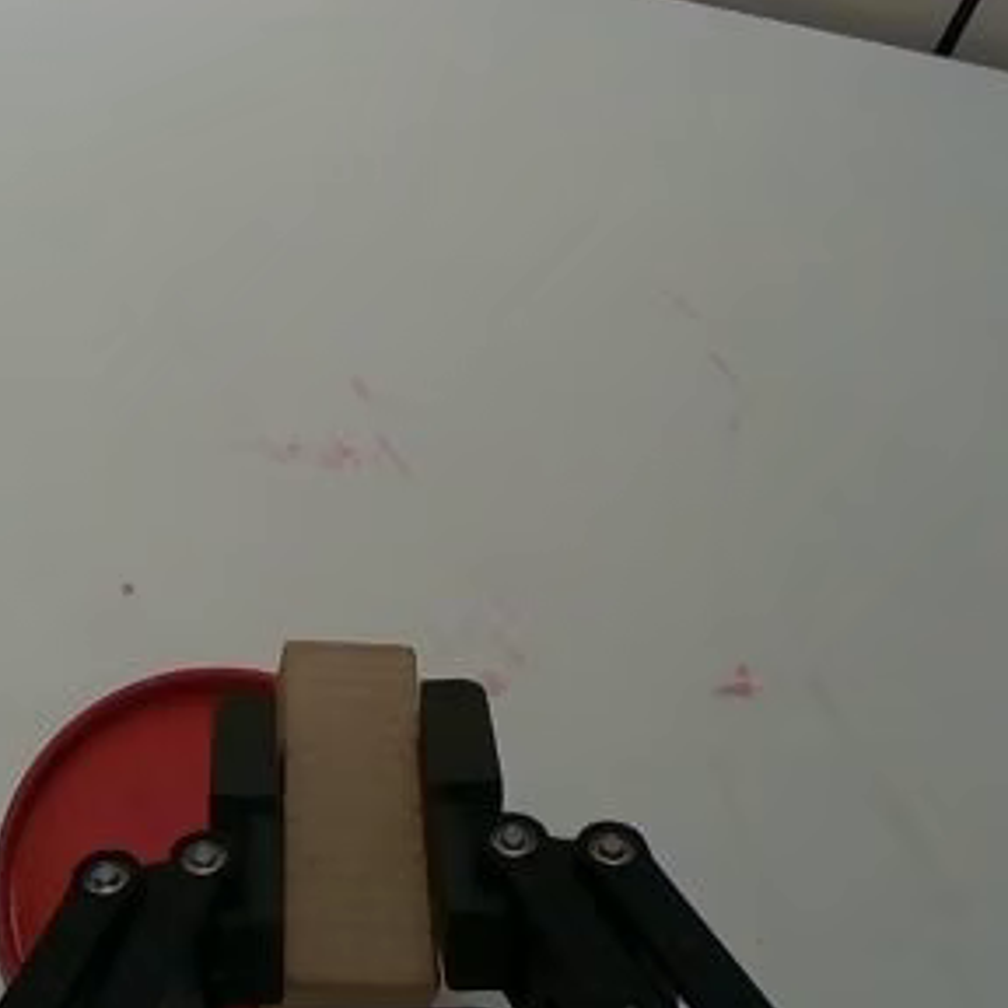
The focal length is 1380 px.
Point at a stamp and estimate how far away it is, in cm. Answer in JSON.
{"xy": [348, 813], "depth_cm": 15.6}
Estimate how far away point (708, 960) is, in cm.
13.0
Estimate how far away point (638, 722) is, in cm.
23.0
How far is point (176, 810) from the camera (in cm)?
19.8
